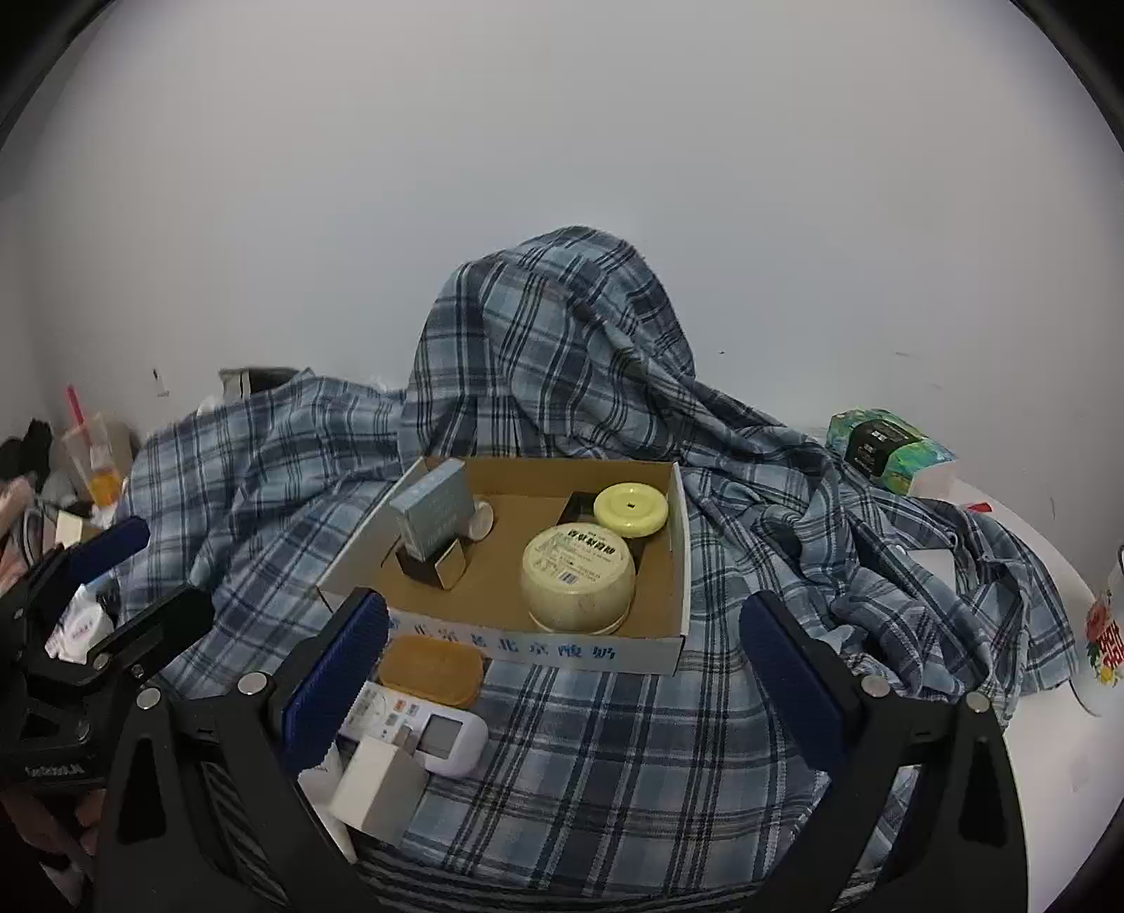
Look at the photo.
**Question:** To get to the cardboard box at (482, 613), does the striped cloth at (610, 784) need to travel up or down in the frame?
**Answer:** up

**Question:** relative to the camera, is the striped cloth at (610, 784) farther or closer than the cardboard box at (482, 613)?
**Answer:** closer

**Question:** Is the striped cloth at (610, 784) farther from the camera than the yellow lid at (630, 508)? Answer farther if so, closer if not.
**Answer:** closer

